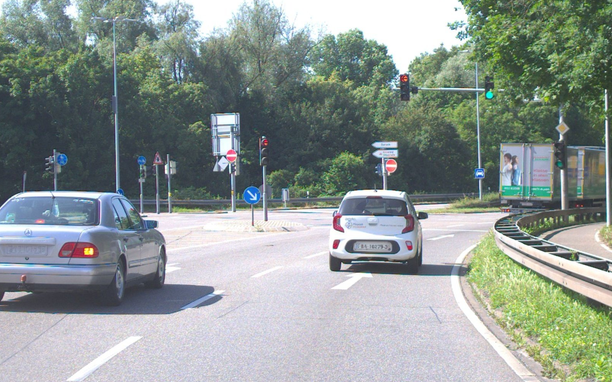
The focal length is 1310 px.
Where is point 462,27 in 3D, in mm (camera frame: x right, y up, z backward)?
(3859, 4014, -32379)

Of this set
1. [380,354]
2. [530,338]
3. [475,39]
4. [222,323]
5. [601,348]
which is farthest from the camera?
[475,39]

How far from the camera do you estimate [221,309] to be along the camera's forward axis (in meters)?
16.9

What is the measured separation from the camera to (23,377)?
10.6m

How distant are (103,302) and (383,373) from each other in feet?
17.9

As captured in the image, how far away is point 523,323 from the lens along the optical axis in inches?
541

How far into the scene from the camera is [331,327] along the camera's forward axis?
14707 millimetres

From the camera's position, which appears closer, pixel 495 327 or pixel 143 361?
pixel 143 361

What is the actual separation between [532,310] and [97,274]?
16.4 feet

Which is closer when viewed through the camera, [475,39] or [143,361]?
[143,361]

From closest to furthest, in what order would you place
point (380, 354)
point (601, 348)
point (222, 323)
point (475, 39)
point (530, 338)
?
point (601, 348) → point (380, 354) → point (530, 338) → point (222, 323) → point (475, 39)

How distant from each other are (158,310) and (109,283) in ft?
5.07

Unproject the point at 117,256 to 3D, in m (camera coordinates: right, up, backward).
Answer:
(-2.19, -0.76, -15.30)

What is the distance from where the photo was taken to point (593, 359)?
1082 centimetres

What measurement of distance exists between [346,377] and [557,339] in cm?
258

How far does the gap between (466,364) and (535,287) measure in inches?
189

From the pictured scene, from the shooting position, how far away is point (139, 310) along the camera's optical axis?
16.6 m

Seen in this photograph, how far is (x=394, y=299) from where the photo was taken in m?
19.0

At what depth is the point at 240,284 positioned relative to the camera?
69.7 feet

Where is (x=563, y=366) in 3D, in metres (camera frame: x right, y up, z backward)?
(2.18, -1.48, -11.16)

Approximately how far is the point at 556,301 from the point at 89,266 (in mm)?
5313

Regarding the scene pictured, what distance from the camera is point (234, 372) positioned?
11127 millimetres

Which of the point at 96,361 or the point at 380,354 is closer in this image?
the point at 96,361
